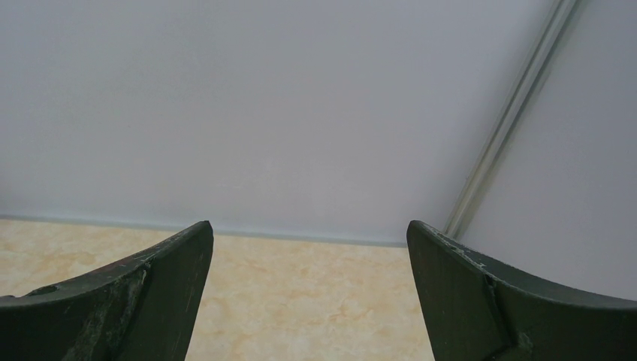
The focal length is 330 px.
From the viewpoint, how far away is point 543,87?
534 millimetres

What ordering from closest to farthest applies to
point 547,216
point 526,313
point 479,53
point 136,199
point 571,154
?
point 526,313 → point 571,154 → point 547,216 → point 479,53 → point 136,199

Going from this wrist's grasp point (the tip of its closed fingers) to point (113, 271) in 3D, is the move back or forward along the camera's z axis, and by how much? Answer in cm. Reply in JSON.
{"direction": "back", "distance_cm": 6.3}

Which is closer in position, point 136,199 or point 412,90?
point 412,90

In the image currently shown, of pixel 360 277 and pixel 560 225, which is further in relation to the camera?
pixel 360 277

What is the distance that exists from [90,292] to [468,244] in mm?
720

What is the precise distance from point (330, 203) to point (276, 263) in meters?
0.159

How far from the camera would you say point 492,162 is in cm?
61.8

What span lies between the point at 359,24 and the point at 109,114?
0.424 meters

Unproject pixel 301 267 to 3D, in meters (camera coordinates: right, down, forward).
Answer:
(-0.032, 0.155, 0.597)

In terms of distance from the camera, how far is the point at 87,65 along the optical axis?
48.1cm

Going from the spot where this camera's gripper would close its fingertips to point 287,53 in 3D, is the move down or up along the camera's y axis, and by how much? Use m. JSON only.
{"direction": "up", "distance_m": 0.221}

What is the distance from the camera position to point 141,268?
0.288ft

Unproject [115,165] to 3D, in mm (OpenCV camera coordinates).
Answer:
(-358, -31, 567)

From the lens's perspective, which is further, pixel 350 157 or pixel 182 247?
pixel 350 157

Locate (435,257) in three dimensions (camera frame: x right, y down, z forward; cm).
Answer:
(4.1, 2.6, 11.4)

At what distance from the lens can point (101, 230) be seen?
58.0cm

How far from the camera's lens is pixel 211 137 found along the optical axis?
56.1 centimetres

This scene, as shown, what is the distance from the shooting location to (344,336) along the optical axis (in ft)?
1.618

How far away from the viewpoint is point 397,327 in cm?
52.4

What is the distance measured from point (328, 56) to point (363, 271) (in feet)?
1.277

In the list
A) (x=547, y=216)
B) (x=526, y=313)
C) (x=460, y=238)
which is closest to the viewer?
(x=526, y=313)

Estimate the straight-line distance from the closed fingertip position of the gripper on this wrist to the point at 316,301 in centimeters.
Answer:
42.7

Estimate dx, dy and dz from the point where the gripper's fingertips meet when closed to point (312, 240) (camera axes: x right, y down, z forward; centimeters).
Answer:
(-1.0, 10.1, 53.8)

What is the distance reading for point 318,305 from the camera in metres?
0.532

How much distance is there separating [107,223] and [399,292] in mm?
559

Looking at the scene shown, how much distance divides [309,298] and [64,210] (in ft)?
1.577
